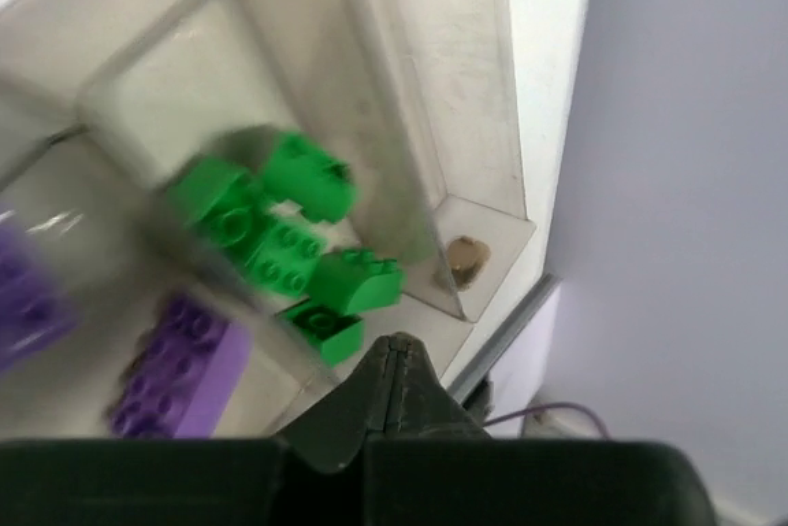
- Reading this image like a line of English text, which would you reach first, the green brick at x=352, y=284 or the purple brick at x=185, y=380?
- the purple brick
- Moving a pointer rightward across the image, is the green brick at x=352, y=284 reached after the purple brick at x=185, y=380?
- yes
